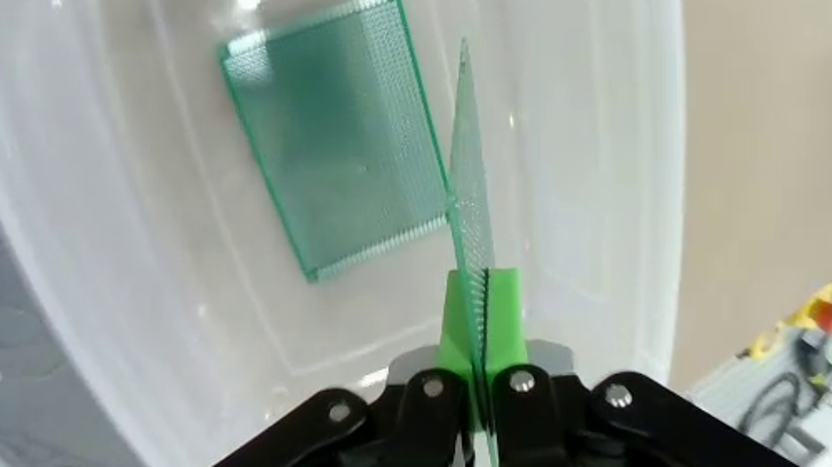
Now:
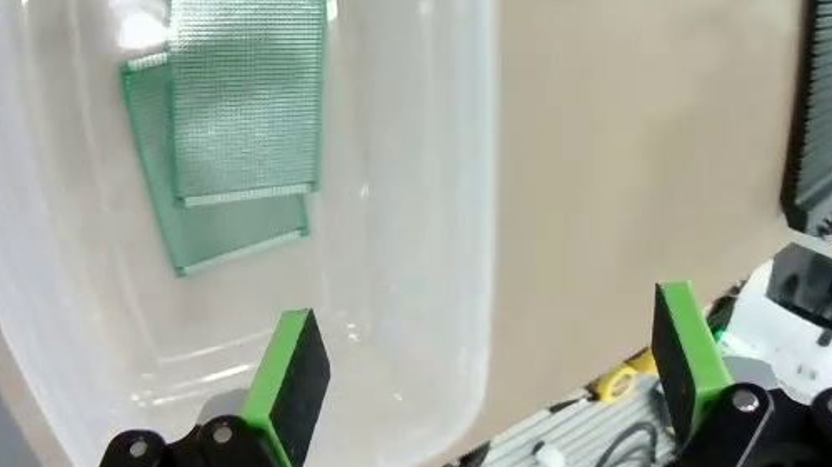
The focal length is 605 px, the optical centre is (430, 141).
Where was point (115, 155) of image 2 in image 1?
[224, 153]
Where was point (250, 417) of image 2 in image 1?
on the gripper
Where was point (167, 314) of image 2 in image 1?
[298, 322]
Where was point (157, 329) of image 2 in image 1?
[288, 338]
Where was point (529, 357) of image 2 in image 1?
[689, 328]
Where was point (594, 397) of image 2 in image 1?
[745, 354]
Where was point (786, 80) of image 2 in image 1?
out of view
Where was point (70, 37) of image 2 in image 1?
[154, 22]
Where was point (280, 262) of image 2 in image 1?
[425, 254]
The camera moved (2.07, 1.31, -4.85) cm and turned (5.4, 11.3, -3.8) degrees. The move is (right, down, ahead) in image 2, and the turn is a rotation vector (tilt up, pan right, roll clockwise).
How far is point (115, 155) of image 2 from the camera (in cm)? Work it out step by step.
Same point in image 1: (224, 153)
Lens distortion: too large to triangulate
Depth ≈ 27.6 cm
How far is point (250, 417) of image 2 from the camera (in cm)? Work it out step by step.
Same point in image 1: it moves with the camera, so can't triangulate
Depth ≈ 9.8 cm
